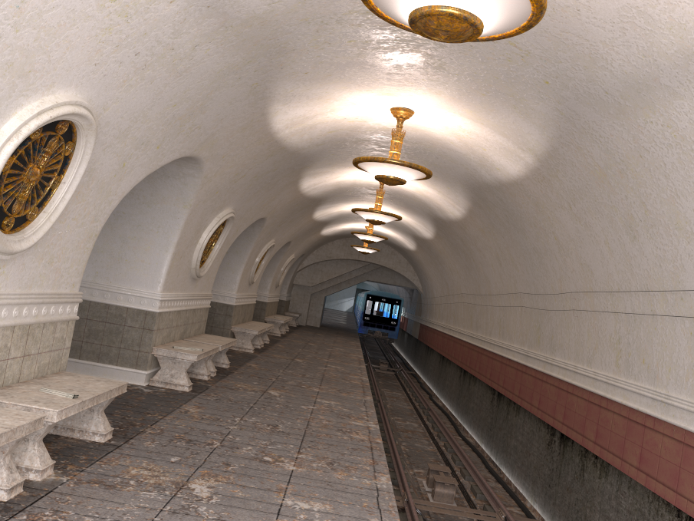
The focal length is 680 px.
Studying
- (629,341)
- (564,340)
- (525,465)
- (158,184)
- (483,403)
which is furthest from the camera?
(483,403)

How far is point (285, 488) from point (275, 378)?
20.4ft

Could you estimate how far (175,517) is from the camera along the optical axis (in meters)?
4.49

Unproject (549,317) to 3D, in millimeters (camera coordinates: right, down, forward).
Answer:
(3072, 861, 10249)

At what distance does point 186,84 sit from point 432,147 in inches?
193

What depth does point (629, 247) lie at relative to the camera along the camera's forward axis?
6.90 meters

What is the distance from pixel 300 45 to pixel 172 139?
1564mm

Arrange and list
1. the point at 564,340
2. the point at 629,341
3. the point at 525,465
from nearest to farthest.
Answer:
the point at 629,341 < the point at 564,340 < the point at 525,465

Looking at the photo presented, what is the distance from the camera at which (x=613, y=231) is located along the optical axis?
716 cm

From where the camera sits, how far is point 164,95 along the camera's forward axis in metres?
5.73

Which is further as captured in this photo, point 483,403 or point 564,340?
point 483,403

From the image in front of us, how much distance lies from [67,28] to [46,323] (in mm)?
2692

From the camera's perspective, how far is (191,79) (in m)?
5.80

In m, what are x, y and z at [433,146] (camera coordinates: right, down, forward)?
(1.26, -1.66, 9.85)

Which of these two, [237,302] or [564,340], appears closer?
[564,340]

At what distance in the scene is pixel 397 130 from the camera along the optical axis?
8.40 meters

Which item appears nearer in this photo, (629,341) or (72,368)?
(629,341)

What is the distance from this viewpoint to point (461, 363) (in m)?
17.4

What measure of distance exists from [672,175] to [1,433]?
17.0 feet

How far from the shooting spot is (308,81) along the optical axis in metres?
7.18

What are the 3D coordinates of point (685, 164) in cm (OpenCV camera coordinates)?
(264, -75, 524)

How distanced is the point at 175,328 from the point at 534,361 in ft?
18.5

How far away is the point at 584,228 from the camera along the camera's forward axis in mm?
7891
